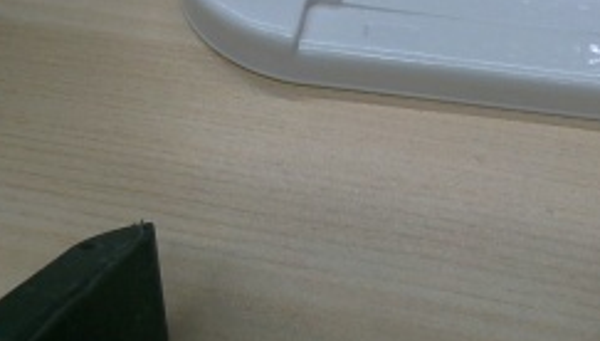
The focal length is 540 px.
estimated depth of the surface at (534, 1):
12.4 centimetres
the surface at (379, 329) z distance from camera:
9.4 centimetres
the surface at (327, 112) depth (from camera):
12.1 centimetres
